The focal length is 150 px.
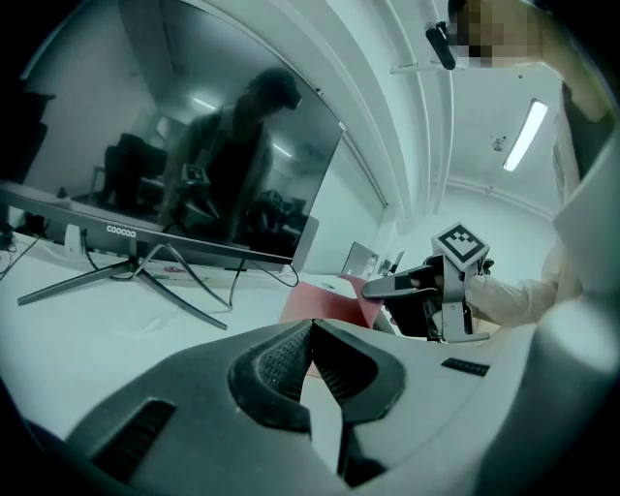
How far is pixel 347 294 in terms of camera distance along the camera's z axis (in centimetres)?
62.4

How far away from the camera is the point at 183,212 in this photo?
16.0 centimetres

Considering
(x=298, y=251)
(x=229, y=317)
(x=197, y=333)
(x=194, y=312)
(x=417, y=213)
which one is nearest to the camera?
(x=197, y=333)

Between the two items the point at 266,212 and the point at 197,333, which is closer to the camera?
the point at 197,333

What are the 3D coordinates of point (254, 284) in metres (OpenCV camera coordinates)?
(-0.156, 0.102, 0.380)

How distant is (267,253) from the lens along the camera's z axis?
0.282 meters

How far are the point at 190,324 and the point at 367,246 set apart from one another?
6.569 feet

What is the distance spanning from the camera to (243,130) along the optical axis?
0.565 ft

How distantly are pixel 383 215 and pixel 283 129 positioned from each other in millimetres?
2155

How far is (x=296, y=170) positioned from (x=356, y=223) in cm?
134.1

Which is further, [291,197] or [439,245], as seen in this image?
[291,197]

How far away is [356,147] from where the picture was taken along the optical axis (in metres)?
1.081

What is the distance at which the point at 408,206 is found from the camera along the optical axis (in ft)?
7.141

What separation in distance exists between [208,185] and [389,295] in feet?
0.964

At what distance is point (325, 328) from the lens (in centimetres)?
8.6

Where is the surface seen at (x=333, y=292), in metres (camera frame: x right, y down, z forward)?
(0.093, 0.185, 0.581)

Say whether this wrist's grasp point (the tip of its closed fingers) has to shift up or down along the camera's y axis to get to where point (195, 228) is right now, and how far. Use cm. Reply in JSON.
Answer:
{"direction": "up", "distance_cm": 8.1}

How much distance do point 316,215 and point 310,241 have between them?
0.448 meters

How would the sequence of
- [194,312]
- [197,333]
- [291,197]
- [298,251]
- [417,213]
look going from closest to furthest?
1. [197,333]
2. [194,312]
3. [291,197]
4. [298,251]
5. [417,213]

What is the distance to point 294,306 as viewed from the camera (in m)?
0.349

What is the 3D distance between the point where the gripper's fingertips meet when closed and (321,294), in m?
0.410

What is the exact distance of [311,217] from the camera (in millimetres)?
563

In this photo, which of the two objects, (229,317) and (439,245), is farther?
(229,317)

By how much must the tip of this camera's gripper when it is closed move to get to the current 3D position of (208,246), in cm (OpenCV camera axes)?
(-16.5, -5.4, 8.9)

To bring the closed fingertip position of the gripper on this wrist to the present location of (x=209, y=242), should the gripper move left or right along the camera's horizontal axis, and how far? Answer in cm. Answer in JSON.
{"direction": "left", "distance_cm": 16.4}

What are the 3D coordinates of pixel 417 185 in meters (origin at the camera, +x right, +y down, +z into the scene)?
(1.709, -0.997, 1.959)

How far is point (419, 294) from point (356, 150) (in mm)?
1309
